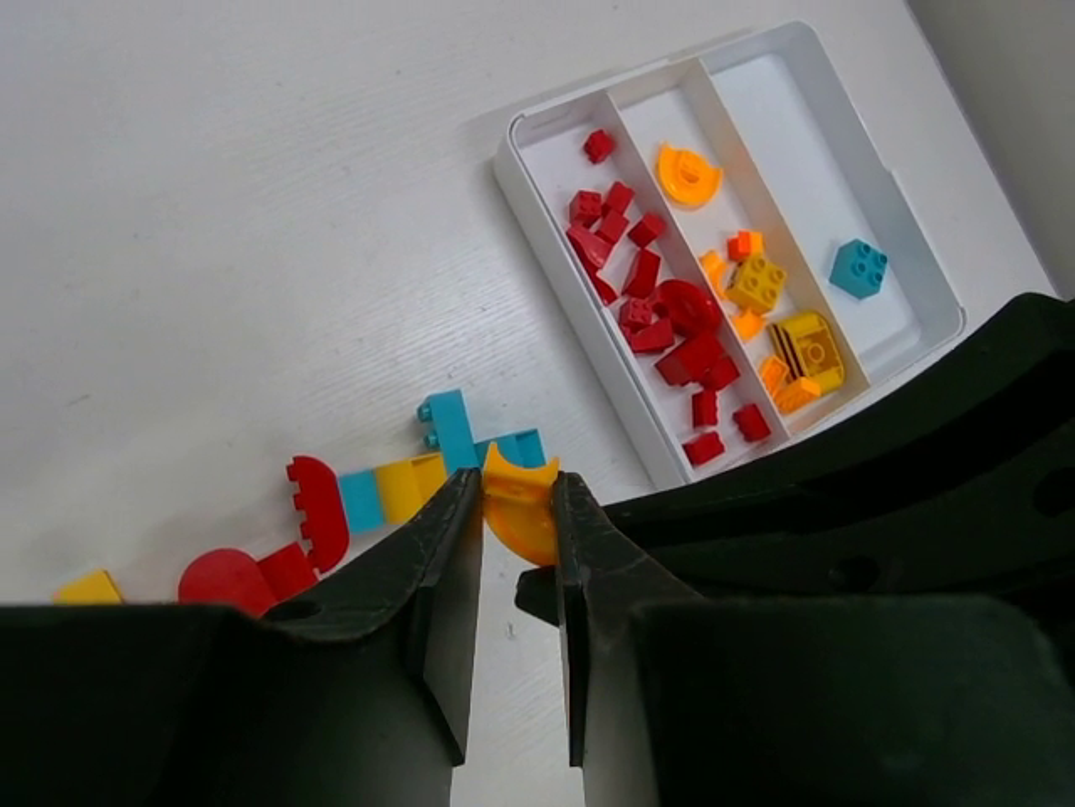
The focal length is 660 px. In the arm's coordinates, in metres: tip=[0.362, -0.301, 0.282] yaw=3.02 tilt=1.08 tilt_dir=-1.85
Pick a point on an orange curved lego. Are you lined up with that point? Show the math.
Orange curved lego: at (516, 491)
Where the gripper would land if it went straight down: (516, 484)
Offset right in the picture ~ -0.002 m
Offset up in the picture ~ -0.002 m
Picture right, in the arm's axes = (cos(yaw), sin(yaw)) = (cos(3.02), sin(3.02)) = (-0.993, 0.121)
Picture up, in the arm's axes = (-sin(yaw), cos(yaw)) = (-0.121, -0.993)
Move = offset right * picture right + offset up * picture up = -0.002 * (-0.993, 0.121) + (-0.002) * (-0.121, -0.993) = (0.002, 0.002) m
New position = tip + move = (0.362, -0.301) + (0.002, 0.002) = (0.364, -0.299) m
Distance to move = sqrt(0.002**2 + 0.002**2) = 0.003 m
Lined up (within 0.02 m)? 0.003 < 0.02, so yes
